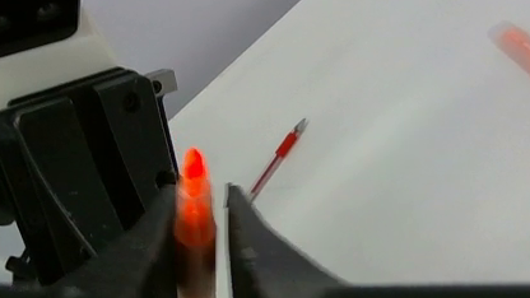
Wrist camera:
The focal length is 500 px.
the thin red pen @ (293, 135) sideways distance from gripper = Right: 0.100 meters
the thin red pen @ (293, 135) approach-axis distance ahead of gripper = 0.276 meters
